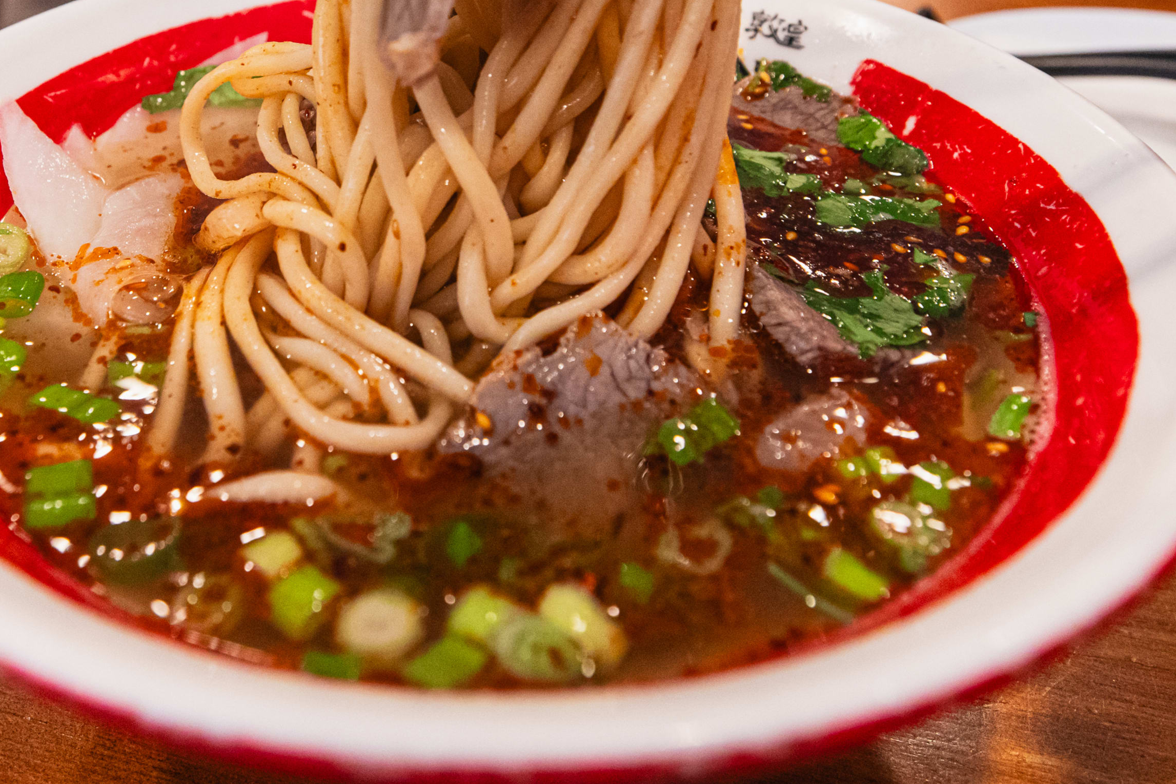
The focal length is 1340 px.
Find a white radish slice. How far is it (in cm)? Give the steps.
Pixel: (48, 186)
Opposite edges: (3, 103), (82, 247)
Apparent span = sqrt((82 - 3)^2 + (247 - 103)^2) = 164 px
Real span ≈ 3.1 cm
Depth = focal length * real span / apparent span = 1340 * 3.1 / 164 = 25.3 cm
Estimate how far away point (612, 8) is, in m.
0.25
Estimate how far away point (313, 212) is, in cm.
24.8
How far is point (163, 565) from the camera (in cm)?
19.7
